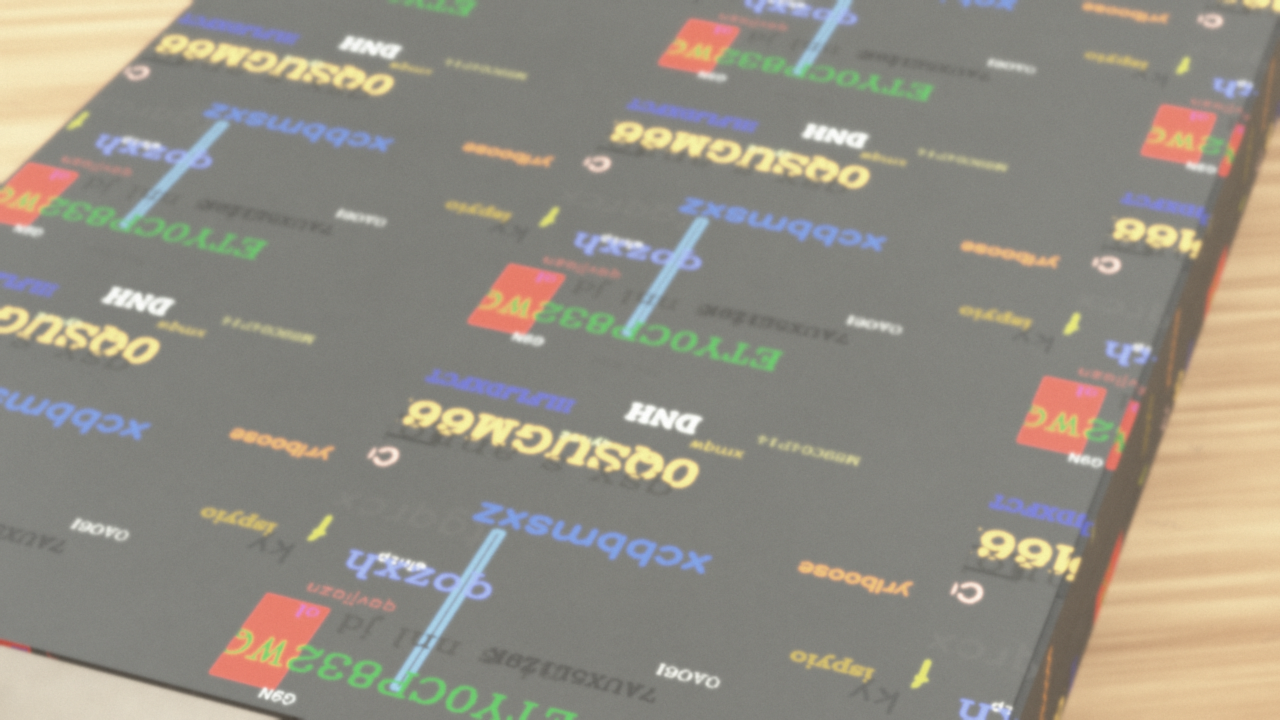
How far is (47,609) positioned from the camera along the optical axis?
0.321 m

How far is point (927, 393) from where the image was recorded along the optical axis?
1.167 feet

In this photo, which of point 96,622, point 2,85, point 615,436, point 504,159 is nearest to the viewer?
point 96,622

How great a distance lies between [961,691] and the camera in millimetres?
310

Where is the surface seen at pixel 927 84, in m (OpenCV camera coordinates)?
(0.042, -0.040, 0.419)

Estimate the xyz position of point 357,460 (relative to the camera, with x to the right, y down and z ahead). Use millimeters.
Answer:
(-34, 12, 344)

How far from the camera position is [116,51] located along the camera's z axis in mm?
478

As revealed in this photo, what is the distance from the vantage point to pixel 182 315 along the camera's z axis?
0.368 metres

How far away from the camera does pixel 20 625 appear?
12.53 inches

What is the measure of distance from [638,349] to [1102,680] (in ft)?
0.233

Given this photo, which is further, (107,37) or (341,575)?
(107,37)

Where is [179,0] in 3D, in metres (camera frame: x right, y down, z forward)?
(-0.079, -0.062, 0.493)

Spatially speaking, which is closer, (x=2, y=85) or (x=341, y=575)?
(x=341, y=575)

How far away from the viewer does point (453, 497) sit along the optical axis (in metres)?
0.338

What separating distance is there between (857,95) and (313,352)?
0.323ft

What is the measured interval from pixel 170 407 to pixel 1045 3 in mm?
161

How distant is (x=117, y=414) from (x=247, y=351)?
2.0 cm

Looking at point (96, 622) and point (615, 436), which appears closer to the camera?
point (96, 622)

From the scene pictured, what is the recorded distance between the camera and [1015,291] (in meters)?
0.374

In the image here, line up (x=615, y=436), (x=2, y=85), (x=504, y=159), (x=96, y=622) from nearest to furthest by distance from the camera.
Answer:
(x=96, y=622) < (x=615, y=436) < (x=504, y=159) < (x=2, y=85)

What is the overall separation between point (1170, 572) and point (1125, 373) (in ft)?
0.092

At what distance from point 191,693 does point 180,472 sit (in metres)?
0.039

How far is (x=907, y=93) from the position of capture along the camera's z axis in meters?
0.417
